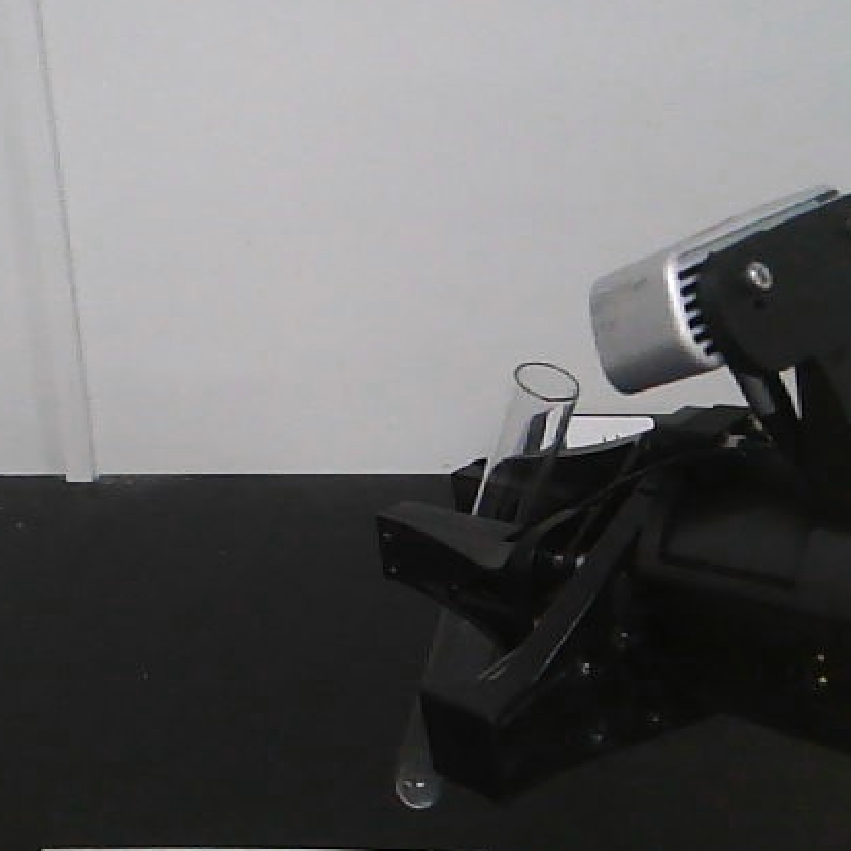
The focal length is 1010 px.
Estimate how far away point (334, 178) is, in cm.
88.2
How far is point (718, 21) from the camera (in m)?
0.832
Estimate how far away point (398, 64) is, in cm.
84.2
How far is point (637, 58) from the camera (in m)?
0.846
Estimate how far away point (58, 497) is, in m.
0.975
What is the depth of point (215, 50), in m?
0.839
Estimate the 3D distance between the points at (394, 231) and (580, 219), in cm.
16.5
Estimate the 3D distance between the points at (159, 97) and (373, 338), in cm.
28.7
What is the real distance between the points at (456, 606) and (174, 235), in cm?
68.1
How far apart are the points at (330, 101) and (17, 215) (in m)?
0.294
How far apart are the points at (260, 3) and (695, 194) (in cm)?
41.0
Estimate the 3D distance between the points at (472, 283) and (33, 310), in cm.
40.3
